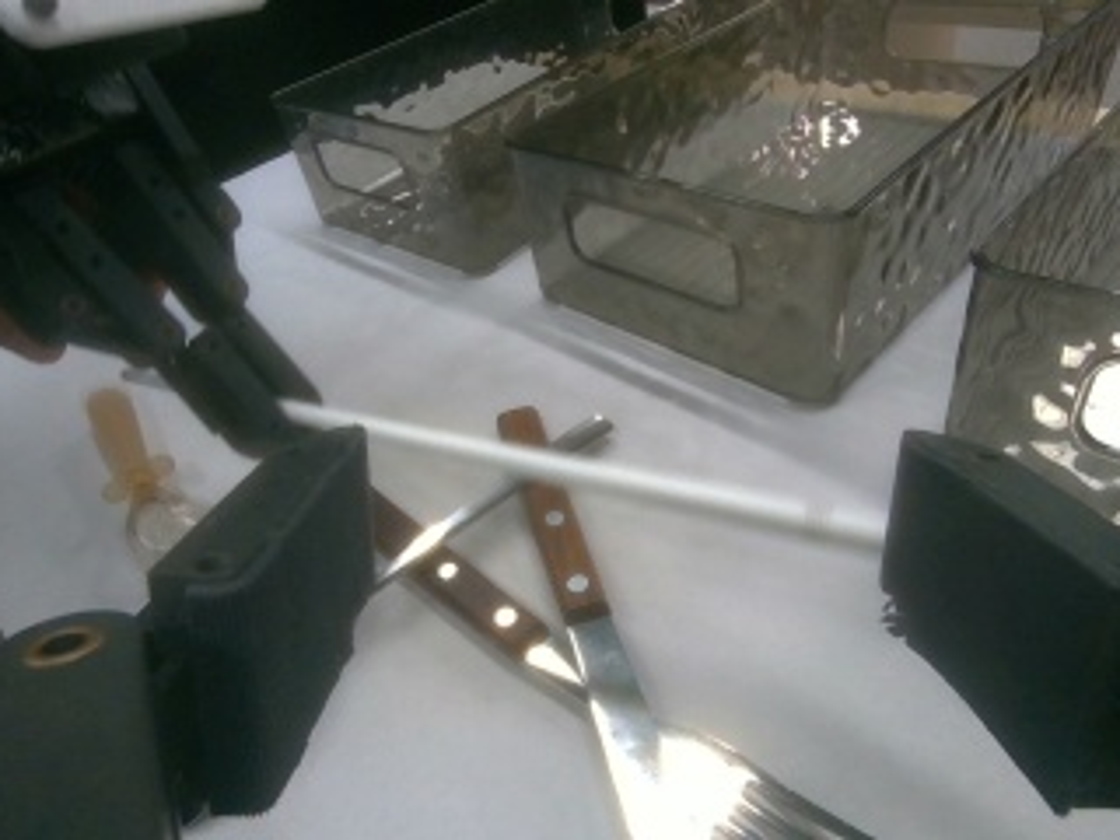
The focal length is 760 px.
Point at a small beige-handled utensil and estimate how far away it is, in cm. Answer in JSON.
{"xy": [166, 516], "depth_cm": 28.8}
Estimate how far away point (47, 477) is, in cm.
32.0
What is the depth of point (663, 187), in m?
0.26
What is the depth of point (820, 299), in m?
0.24
